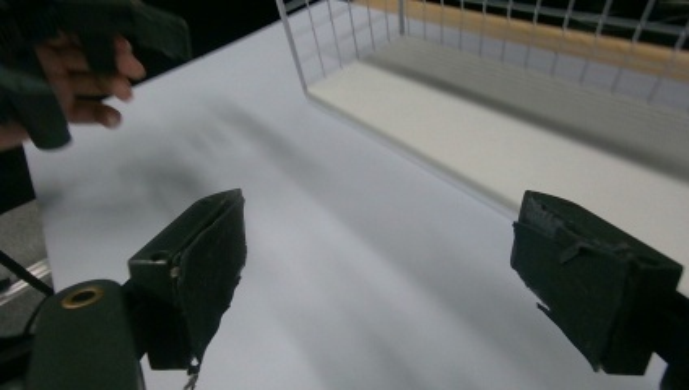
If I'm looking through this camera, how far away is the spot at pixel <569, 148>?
Approx. 25.8cm
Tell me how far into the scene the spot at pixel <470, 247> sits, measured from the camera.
Approx. 23.1cm
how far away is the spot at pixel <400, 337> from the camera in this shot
Approx. 19.9cm
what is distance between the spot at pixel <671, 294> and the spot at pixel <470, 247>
Approx. 17.1cm
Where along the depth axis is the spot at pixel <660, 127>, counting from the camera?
Approx. 25.7cm
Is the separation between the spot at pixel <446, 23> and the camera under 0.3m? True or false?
False
